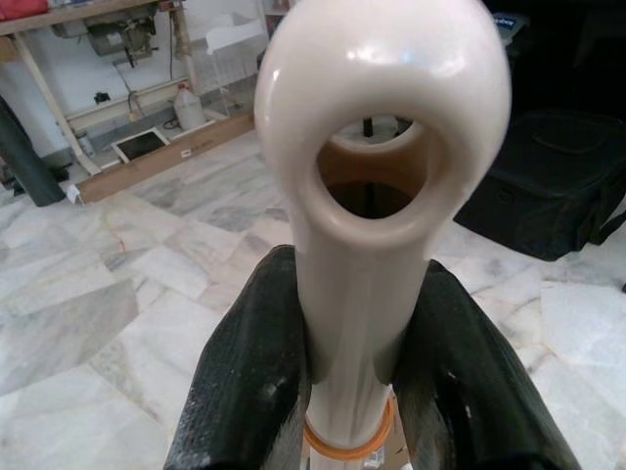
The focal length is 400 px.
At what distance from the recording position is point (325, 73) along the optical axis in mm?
56

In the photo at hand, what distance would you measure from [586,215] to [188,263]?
3.840 ft

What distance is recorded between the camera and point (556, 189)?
972 mm

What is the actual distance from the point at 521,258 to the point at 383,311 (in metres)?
1.211

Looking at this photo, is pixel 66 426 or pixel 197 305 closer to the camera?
pixel 66 426

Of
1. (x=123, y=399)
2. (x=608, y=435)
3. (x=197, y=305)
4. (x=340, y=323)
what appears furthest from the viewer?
(x=197, y=305)

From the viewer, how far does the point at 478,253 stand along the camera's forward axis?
3.835 feet

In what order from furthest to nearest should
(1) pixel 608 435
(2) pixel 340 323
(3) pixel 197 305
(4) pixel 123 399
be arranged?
(3) pixel 197 305
(4) pixel 123 399
(1) pixel 608 435
(2) pixel 340 323

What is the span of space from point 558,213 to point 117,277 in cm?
131.2

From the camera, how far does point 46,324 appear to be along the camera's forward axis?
117.3 cm

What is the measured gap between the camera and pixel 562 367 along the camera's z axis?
875 millimetres

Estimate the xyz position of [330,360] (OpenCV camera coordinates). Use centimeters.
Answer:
(0.2, 2.3, 7.1)

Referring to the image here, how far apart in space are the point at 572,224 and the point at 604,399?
0.428m

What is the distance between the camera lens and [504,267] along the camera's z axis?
1.111 m

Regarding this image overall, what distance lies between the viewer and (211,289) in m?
1.196

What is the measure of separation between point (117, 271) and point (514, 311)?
1208 millimetres

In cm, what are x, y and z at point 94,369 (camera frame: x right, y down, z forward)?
(-58.2, 34.8, 102.3)

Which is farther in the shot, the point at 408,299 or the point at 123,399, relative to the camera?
the point at 123,399

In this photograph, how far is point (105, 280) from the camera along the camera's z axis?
129.5 cm

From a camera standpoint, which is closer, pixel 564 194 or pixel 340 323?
pixel 340 323

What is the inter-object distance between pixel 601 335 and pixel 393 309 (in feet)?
3.577

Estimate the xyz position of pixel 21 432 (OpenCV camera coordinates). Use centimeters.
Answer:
(-68.7, 45.4, 91.4)

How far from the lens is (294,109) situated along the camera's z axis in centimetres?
6.3
